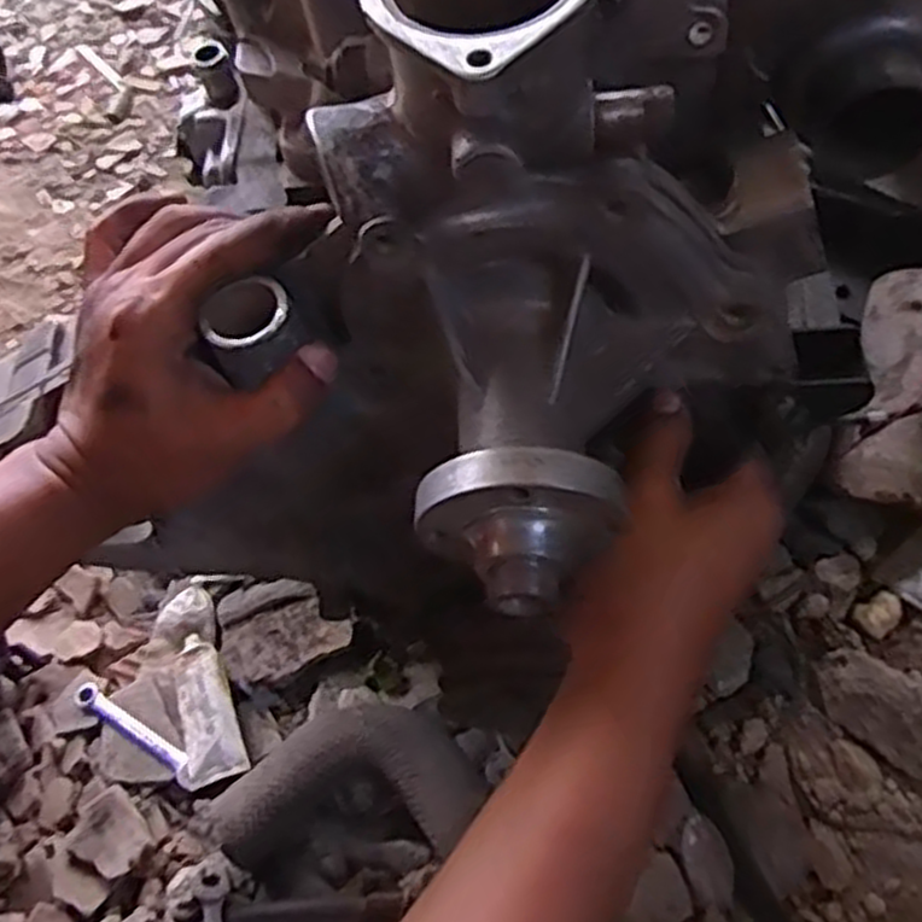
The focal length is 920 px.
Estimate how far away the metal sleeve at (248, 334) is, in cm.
33.0
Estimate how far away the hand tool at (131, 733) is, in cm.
73.6
